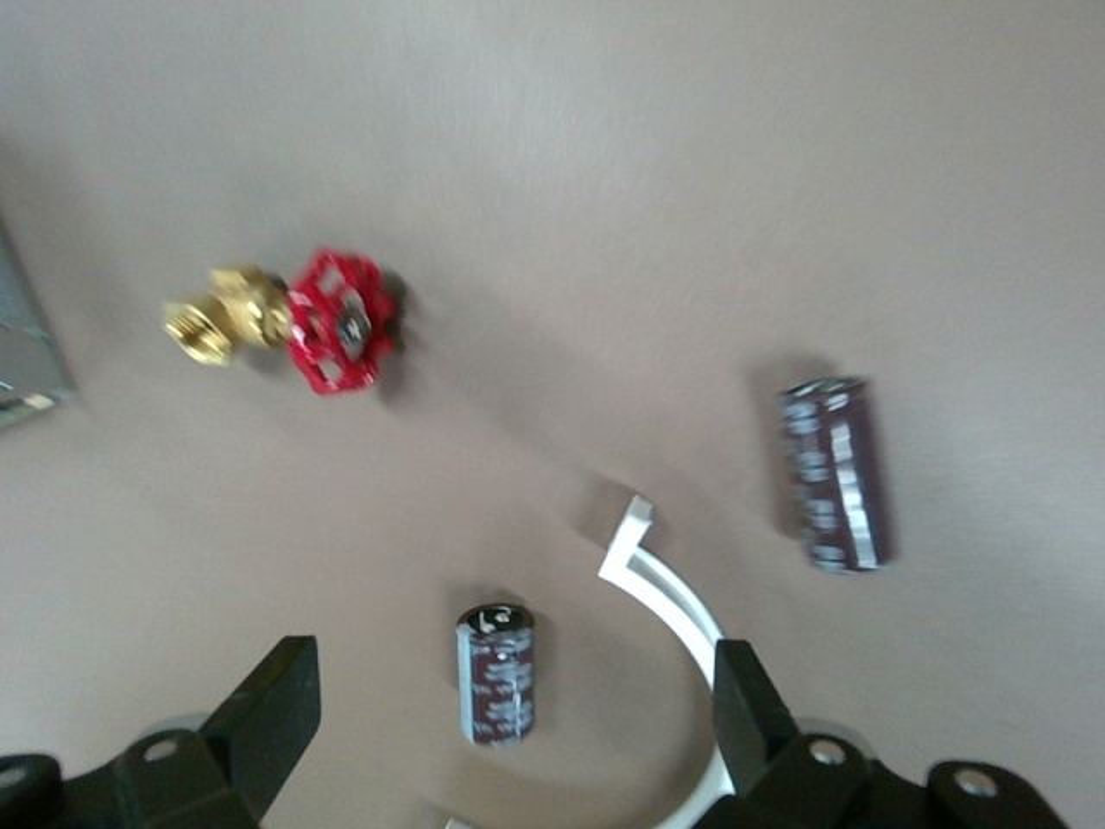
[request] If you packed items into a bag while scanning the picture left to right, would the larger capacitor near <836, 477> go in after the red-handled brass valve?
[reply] yes
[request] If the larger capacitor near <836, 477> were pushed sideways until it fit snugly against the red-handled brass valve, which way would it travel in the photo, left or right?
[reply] left
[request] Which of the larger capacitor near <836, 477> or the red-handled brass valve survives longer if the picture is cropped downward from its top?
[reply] the larger capacitor
